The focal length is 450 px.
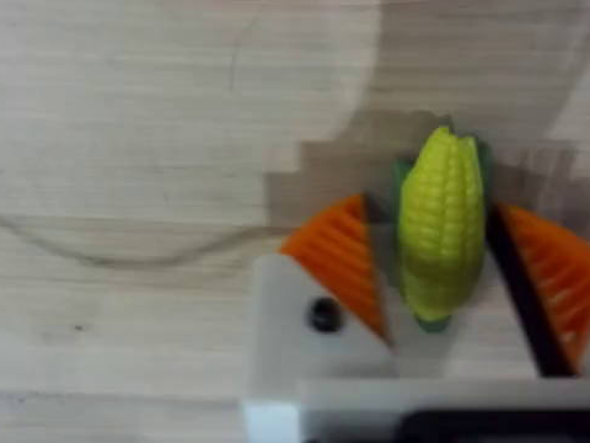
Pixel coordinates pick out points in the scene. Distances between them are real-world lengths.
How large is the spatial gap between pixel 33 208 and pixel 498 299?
210 millimetres

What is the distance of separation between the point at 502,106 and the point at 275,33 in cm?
8.6

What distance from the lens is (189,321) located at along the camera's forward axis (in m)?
0.217

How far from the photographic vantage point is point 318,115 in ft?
0.548

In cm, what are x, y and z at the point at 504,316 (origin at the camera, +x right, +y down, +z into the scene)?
(9.9, 4.5, 20.7)

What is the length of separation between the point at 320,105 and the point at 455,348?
0.455 ft

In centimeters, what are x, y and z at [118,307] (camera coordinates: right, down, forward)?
(-8.3, 4.0, 21.4)

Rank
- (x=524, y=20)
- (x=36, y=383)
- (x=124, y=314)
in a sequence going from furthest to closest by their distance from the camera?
(x=36, y=383) > (x=124, y=314) > (x=524, y=20)

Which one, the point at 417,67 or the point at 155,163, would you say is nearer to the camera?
the point at 417,67

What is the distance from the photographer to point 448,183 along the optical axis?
0.166 m

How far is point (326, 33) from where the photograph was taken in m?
0.154

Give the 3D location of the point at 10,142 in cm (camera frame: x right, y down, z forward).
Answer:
(-10.9, -3.0, 17.8)

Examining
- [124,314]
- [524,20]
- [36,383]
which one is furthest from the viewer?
[36,383]

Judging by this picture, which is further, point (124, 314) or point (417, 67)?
point (124, 314)

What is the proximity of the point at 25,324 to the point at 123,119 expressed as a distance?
0.120 meters

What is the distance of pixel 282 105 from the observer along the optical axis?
0.166 meters

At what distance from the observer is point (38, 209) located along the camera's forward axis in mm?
191

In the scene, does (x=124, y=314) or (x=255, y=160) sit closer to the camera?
(x=255, y=160)

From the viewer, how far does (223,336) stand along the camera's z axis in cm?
22.0

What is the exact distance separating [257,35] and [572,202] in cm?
14.0

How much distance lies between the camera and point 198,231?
193mm

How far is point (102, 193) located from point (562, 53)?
0.181 meters

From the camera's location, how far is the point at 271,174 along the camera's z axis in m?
0.179
